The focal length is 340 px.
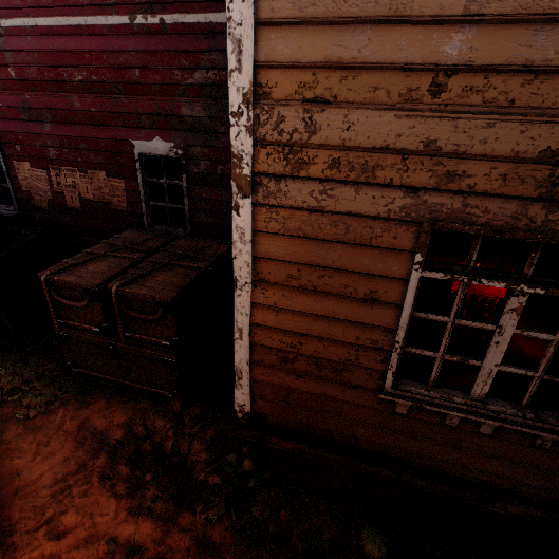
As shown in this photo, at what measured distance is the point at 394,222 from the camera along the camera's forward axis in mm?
2273

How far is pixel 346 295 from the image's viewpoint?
2594 millimetres

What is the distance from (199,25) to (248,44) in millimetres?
3503

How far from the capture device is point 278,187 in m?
2.37

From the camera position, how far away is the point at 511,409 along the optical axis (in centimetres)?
268

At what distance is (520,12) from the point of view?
1650mm

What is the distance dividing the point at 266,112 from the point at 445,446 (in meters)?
3.08

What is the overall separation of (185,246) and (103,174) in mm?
2165

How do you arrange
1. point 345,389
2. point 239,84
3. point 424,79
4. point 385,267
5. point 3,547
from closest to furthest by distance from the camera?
point 424,79 < point 239,84 < point 385,267 < point 345,389 < point 3,547

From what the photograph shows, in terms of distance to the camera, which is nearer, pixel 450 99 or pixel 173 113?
pixel 450 99

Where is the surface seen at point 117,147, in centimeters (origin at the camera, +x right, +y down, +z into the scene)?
(-281, -230, 577)

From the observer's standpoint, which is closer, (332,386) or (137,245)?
(332,386)

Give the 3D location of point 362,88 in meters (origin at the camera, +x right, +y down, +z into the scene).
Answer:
(0.49, -1.13, 1.98)

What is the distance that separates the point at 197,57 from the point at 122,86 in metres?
1.41

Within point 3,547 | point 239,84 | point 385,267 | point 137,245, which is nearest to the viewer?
point 239,84

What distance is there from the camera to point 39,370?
5.43 meters

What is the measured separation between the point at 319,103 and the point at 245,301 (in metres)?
1.59

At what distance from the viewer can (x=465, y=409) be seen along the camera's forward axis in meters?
2.73

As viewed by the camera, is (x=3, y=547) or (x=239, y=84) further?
(x=3, y=547)

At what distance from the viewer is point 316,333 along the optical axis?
283 centimetres

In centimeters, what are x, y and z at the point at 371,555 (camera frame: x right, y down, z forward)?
(88, 265, 334)

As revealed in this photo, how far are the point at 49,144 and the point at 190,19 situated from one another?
11.7 feet

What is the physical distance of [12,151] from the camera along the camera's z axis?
6397 millimetres
